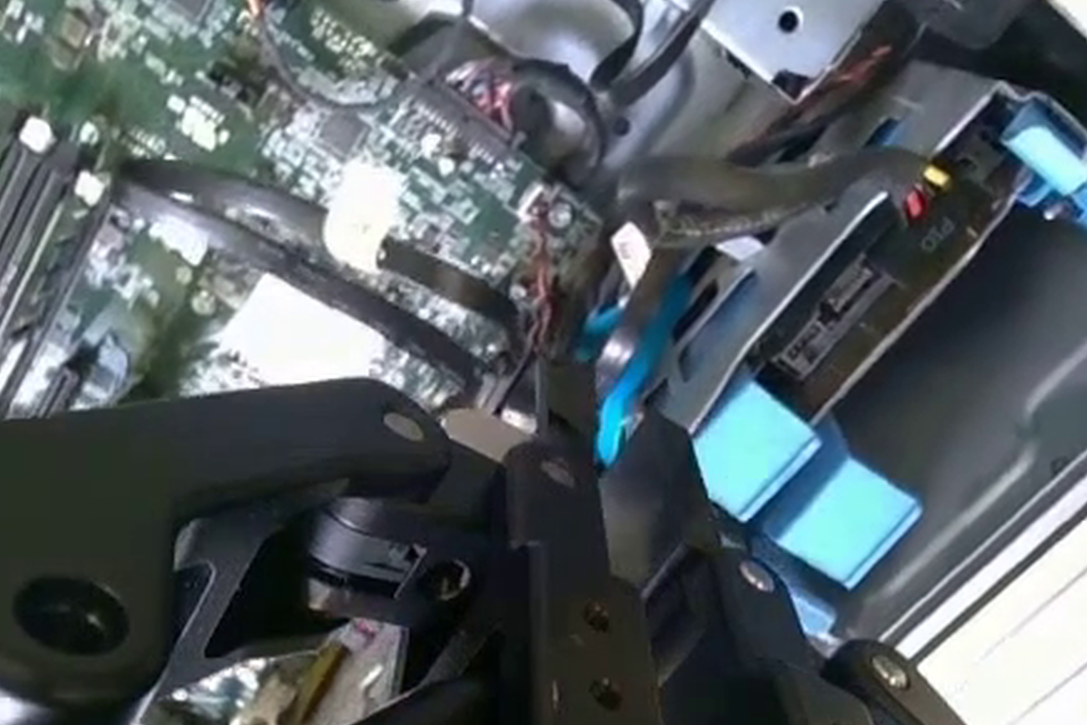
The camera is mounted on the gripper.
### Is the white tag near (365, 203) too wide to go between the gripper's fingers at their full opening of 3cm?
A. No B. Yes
A

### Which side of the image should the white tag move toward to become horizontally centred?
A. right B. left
A

